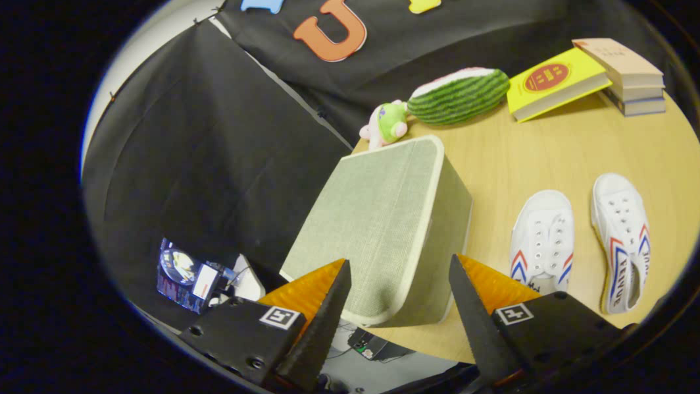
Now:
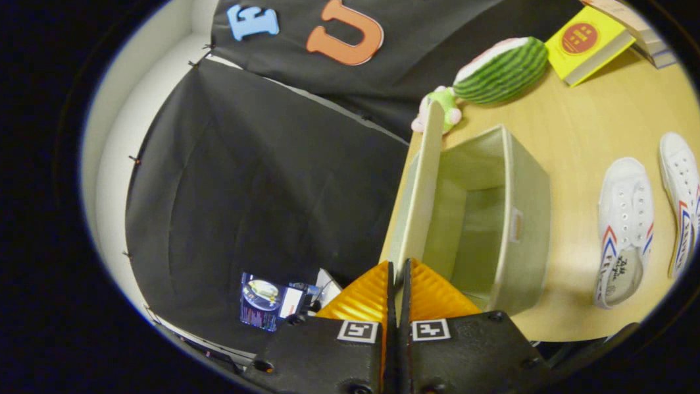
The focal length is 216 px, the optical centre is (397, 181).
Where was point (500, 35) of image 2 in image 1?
[470, 63]
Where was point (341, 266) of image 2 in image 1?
[261, 256]
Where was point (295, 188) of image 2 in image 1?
[233, 167]
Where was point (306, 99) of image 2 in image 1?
[273, 82]
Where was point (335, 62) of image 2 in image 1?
[312, 54]
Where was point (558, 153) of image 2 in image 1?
[484, 178]
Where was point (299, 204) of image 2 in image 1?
[232, 184]
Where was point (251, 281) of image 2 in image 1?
[171, 250]
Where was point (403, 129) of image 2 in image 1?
[351, 133]
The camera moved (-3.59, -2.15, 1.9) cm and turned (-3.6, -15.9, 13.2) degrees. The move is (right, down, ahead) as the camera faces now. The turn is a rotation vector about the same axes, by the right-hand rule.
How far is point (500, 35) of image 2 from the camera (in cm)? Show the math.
Match in image 1: (470, 63)
Lens distortion: too large to triangulate
Estimated depth ~ 49.0 cm
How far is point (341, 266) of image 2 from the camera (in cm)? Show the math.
Match in image 1: (261, 256)
Lens distortion: too large to triangulate
Estimated depth ~ 110.5 cm
